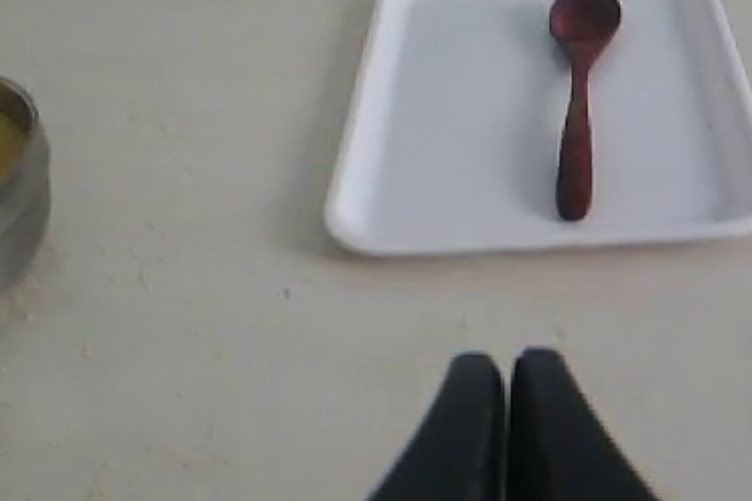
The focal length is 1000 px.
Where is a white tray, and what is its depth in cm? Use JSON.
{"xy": [446, 163], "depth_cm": 47.2}
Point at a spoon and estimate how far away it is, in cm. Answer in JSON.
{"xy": [586, 11], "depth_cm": 54.8}
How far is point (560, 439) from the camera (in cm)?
9.4
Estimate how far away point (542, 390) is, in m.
0.104
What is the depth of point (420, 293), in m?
0.404
